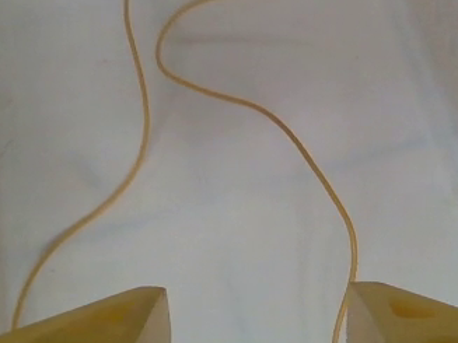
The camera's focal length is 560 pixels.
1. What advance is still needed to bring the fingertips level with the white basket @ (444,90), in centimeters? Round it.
14 centimeters
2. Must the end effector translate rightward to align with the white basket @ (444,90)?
Yes
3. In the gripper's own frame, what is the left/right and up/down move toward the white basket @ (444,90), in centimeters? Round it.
Right: 8 centimeters / down: 2 centimeters
